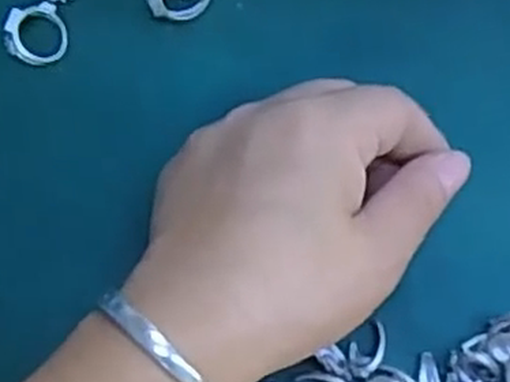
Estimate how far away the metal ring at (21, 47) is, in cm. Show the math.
Endpoints: (3, 34), (68, 34)
Real size ~ 2.3 cm
Size in the image = 68 - 3 = 65 px
Focal length ~ 880 px
Depth = focal length * real size / size in the image = 880 * 2.3 / 65 = 31.1 cm
